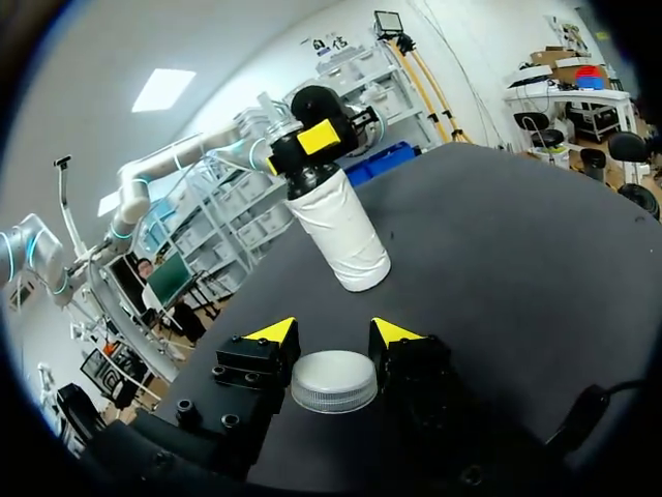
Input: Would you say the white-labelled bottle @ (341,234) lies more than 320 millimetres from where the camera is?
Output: No
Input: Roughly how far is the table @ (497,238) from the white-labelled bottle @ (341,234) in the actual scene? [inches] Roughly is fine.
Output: 6 inches
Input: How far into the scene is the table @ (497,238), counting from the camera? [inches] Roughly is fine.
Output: 7 inches
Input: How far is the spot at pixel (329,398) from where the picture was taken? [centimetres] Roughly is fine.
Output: 7 centimetres
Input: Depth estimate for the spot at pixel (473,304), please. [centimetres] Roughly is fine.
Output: 14 centimetres
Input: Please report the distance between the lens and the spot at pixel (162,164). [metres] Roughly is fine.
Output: 0.51 metres
